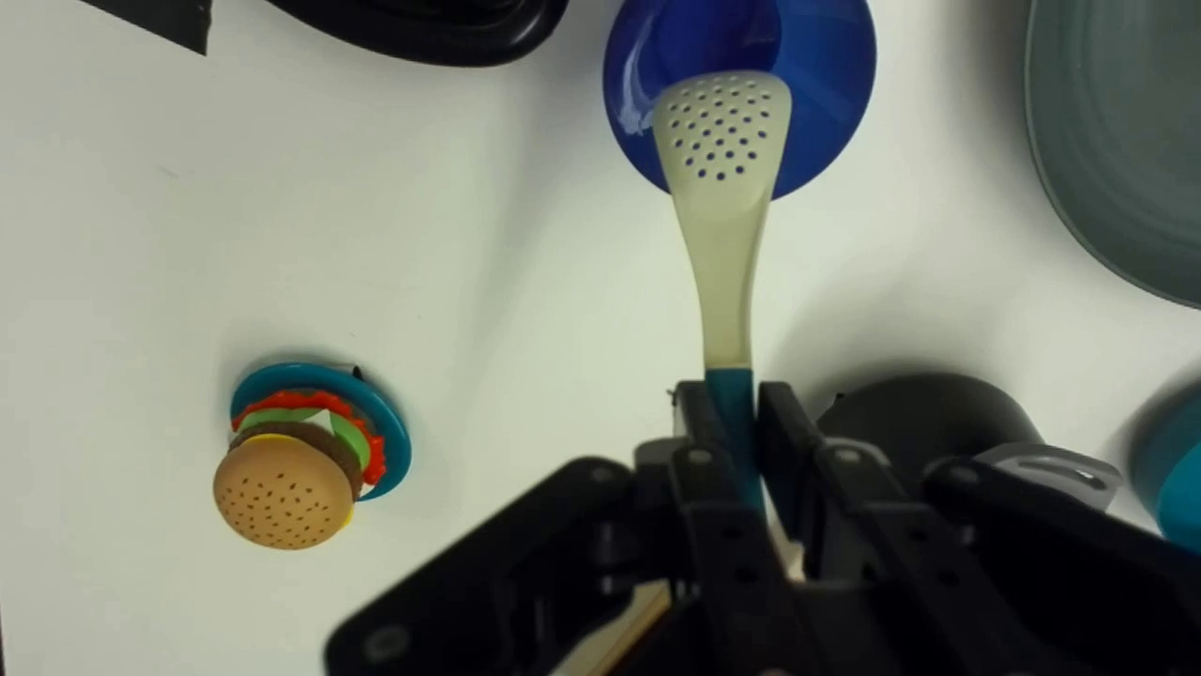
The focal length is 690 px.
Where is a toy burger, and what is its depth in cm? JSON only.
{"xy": [319, 456], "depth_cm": 33.5}
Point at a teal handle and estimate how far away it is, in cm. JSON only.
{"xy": [732, 381], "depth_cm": 17.1}
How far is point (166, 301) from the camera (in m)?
0.353
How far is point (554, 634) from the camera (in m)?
0.107
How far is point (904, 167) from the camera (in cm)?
29.9
